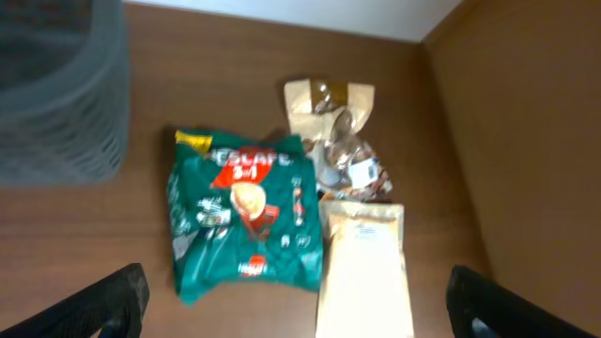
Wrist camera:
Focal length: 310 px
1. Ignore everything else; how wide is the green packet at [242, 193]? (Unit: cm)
19.6 cm.
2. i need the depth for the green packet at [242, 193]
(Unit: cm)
41.1 cm.
